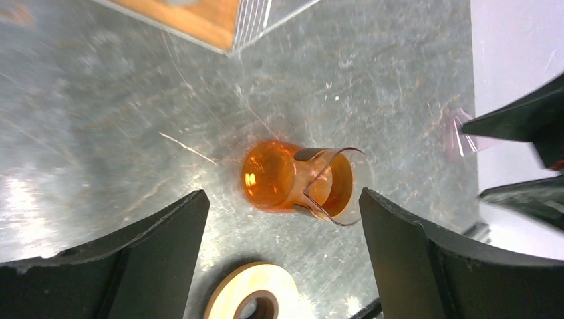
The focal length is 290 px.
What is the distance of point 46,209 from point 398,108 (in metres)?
0.516

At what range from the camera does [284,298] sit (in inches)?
13.78

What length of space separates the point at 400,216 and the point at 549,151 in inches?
11.10

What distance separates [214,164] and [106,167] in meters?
0.104

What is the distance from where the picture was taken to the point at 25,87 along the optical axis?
0.224 m

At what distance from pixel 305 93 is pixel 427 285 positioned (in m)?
0.339

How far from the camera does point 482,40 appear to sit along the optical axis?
0.732 metres

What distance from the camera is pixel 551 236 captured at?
698 millimetres

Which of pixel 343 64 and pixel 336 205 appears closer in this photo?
pixel 336 205

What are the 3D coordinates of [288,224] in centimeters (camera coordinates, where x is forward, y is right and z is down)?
(38.4, 0.3, 8.6)

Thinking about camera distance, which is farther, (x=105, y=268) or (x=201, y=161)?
(x=201, y=161)

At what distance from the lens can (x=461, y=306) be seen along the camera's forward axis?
0.212ft

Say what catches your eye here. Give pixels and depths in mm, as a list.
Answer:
- dripper (235,294): 310 mm

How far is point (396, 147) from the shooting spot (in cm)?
52.4

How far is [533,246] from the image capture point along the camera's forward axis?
0.730 m

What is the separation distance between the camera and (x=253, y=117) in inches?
13.63

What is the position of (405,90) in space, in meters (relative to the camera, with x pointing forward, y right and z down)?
(0.536, 0.223, -0.130)

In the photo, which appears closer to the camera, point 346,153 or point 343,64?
point 346,153
